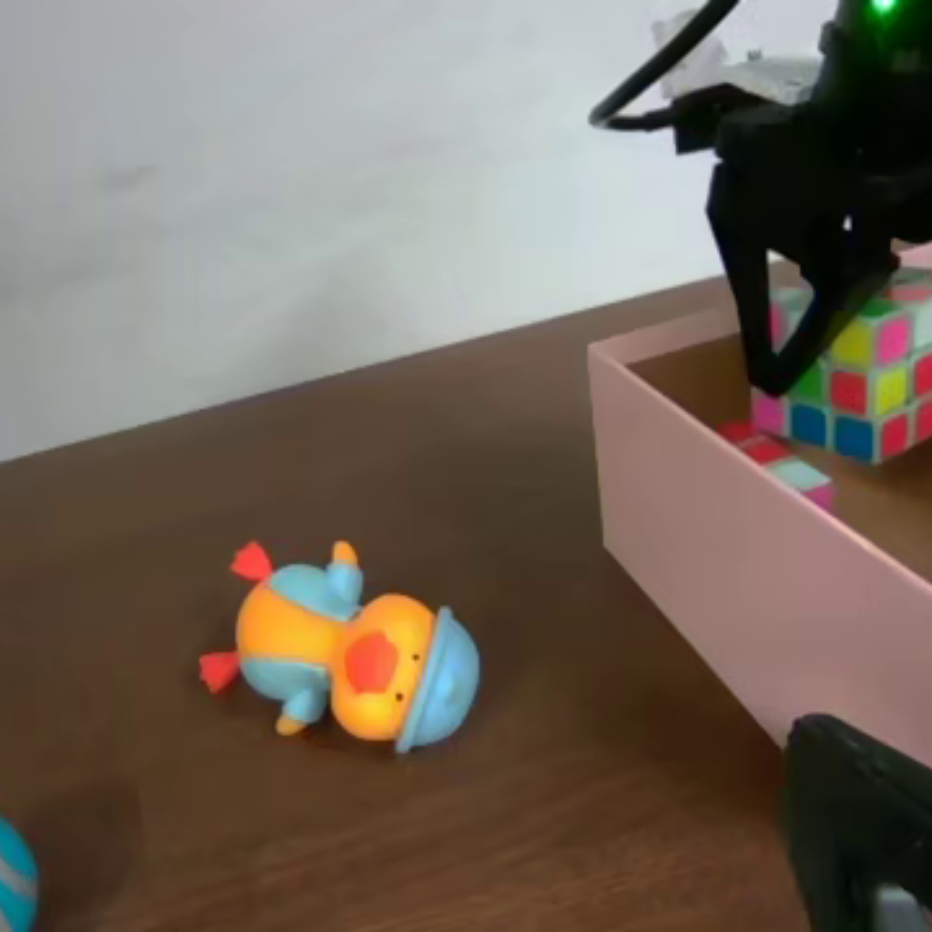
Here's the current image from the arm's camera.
[request] Which side of the yellow toy would I tap, left or right as seen in the image, to move it farther from the cube at [889, 387]?
[reply] right
[request] If a crop box centered on the yellow toy were slid until it was centered on the cube at [889, 387], would it slide left or right?
[reply] right
